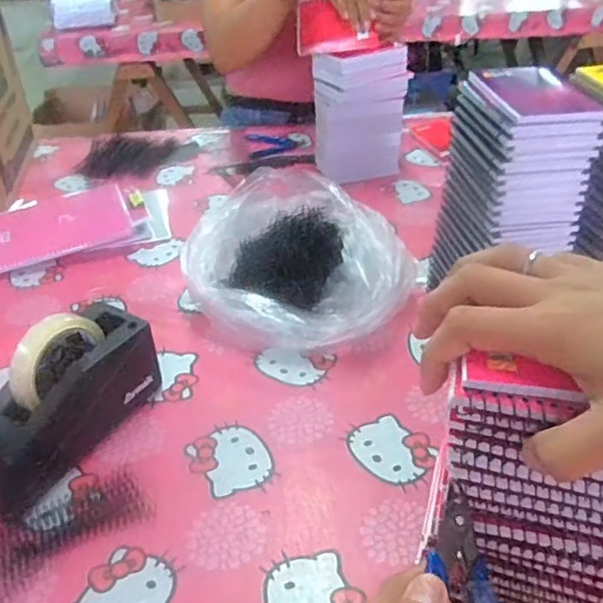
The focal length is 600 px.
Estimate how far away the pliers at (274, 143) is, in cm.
118.3
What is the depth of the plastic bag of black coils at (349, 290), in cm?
76.6
